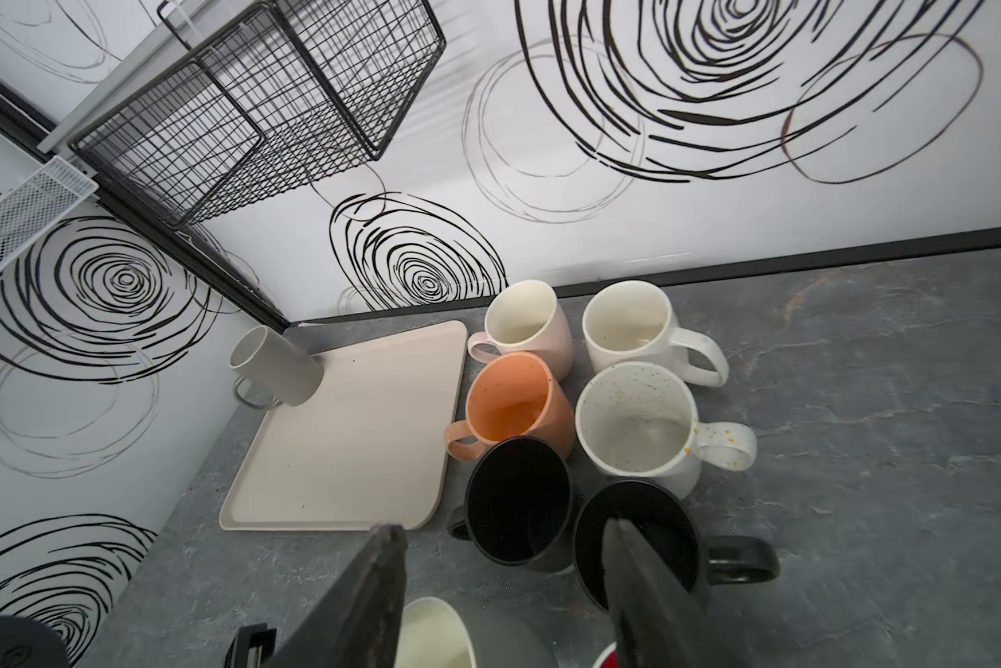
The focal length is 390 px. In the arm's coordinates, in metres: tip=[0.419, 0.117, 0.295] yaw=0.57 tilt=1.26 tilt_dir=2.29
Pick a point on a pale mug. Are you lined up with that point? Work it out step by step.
Pale mug: pixel (526, 319)
Spot straight below the gripper: (663, 650)
Gap right in the image: about -0.063 m
Gap up in the image: about 0.272 m
Image right, in the arm's axes = (cos(yaw), sin(yaw)) = (cos(0.57), sin(0.57)) = (0.842, 0.540)
Image up, in the arm's axes = (-sin(yaw), cos(yaw)) = (-0.540, 0.842)
Move = gap right * image right + gap up * image up = -0.063 * (0.842, 0.540) + 0.272 * (-0.540, 0.842) = (-0.200, 0.195) m
Target = tip + move = (0.419, 0.117) + (-0.200, 0.195) = (0.219, 0.312) m
Length of the move = sqrt((-0.200)^2 + 0.195^2) = 0.279 m
Lined up (within 0.02 m)? 0.279 >= 0.02, so no
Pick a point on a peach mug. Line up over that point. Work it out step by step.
Peach mug: pixel (518, 403)
Spot straight below the gripper: (663, 650)
Gap right in the image: about -0.090 m
Gap up in the image: about 0.197 m
Image right, in the arm's axes = (cos(yaw), sin(yaw)) = (cos(0.57), sin(0.57)) = (0.842, 0.540)
Image up, in the arm's axes = (-sin(yaw), cos(yaw)) = (-0.540, 0.842)
Move = gap right * image right + gap up * image up = -0.090 * (0.842, 0.540) + 0.197 * (-0.540, 0.842) = (-0.182, 0.117) m
Target = tip + move = (0.419, 0.117) + (-0.182, 0.117) = (0.237, 0.234) m
Length of the move = sqrt((-0.182)^2 + 0.117^2) = 0.216 m
Lined up before the move (within 0.02 m)? 0.216 >= 0.02, so no
